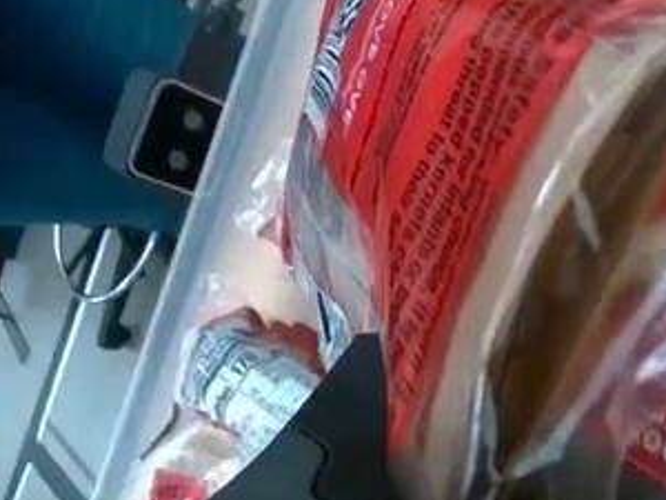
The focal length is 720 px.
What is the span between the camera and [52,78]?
2.472 feet

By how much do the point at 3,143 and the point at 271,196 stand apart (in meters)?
0.608

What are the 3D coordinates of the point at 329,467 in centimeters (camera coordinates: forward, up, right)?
(6.7, -2.0, 0.0)

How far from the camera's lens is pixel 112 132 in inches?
11.96

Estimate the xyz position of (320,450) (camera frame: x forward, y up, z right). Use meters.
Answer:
(0.070, -0.019, -0.001)

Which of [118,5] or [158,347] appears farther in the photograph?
[118,5]

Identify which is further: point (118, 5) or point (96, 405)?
point (96, 405)

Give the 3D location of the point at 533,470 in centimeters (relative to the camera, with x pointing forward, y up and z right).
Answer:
(6.6, -2.0, 1.8)

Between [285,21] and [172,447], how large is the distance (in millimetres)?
146

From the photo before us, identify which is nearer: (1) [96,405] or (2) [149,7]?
(2) [149,7]

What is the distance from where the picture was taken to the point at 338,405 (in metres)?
0.081

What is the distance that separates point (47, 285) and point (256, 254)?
1.871 m

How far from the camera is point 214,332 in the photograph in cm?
22.7

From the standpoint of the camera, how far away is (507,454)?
7.0cm

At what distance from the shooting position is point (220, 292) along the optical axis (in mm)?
258

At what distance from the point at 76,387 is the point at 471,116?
1822 millimetres

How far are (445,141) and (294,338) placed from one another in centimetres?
12.8

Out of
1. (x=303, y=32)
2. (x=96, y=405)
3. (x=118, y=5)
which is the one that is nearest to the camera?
(x=303, y=32)

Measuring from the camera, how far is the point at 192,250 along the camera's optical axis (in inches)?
10.29

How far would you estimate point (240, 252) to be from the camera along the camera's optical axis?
0.251 m

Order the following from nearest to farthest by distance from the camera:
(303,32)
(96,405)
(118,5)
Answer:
(303,32)
(118,5)
(96,405)

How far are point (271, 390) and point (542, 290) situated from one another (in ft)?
0.429

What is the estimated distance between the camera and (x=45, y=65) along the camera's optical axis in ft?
2.422
